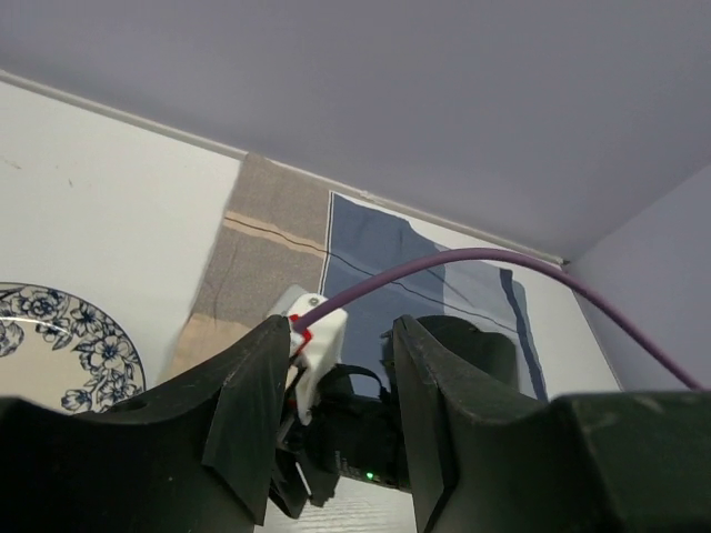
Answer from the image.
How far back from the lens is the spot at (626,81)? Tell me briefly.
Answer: It's 65.3 cm away.
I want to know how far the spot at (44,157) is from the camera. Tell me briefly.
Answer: 48.8 cm or so.
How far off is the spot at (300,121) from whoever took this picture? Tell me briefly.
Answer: It's 64.7 cm away.
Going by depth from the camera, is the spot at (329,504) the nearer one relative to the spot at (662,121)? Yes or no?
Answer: Yes
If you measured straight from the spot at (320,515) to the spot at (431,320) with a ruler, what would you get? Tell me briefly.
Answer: It's about 25.8 cm.
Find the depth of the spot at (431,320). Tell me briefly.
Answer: Depth: 25.9 cm.
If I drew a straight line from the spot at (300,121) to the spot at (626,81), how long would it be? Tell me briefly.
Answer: The distance is about 49.7 cm.
